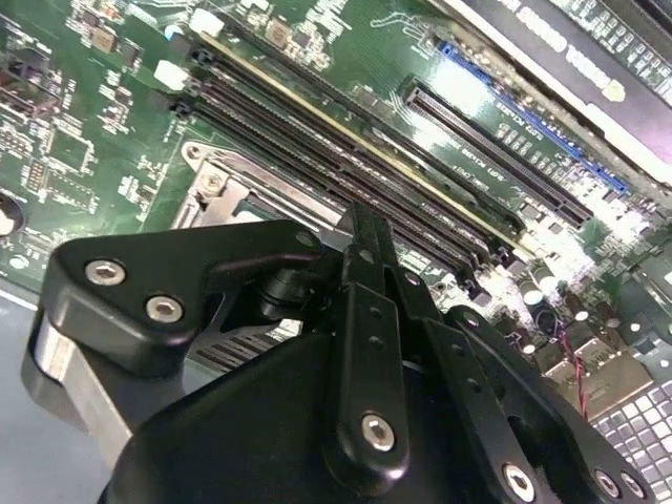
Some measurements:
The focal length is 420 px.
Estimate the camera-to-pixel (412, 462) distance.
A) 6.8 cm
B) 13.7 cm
A
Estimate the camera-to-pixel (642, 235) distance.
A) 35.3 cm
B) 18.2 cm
B
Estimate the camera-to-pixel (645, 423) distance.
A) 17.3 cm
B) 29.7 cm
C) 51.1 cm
A
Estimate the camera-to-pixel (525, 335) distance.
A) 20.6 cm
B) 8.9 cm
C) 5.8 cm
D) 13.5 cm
A
